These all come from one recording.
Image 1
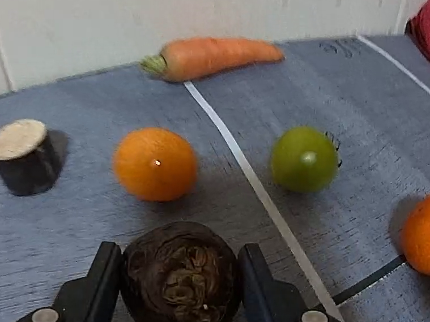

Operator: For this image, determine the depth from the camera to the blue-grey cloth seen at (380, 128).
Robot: 203mm or so.
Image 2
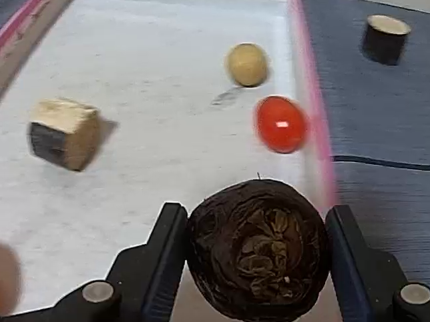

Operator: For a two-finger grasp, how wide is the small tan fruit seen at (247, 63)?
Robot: 26mm
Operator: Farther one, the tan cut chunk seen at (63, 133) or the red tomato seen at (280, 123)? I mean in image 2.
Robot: The red tomato is further away.
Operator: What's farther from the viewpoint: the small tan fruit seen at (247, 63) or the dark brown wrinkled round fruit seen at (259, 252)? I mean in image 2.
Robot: My answer is the small tan fruit.
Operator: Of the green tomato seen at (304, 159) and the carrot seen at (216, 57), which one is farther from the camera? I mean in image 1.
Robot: The carrot is the farther one.
